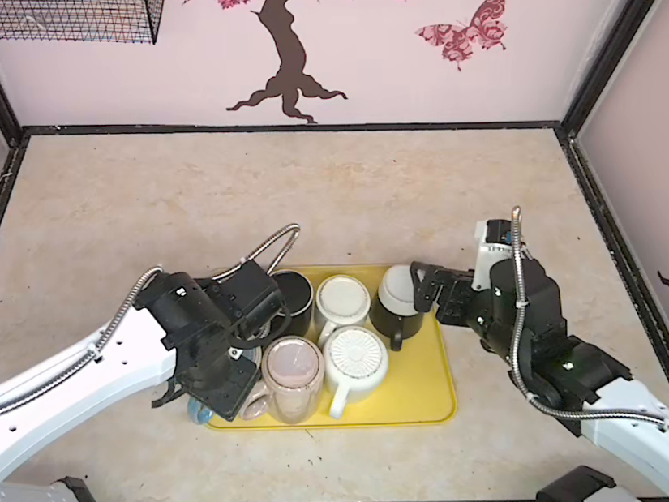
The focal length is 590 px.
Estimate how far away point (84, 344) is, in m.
0.487
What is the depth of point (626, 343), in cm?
94.3
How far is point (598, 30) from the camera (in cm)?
113.3
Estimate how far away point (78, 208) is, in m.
1.106
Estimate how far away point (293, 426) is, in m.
0.847
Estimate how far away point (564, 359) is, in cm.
60.7
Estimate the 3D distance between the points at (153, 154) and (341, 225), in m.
0.409
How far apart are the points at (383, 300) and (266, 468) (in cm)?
29.1
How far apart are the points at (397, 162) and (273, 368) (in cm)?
55.4
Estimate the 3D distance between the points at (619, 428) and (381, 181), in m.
0.659
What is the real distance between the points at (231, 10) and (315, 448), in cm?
74.5
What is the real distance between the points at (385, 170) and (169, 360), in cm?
75.9
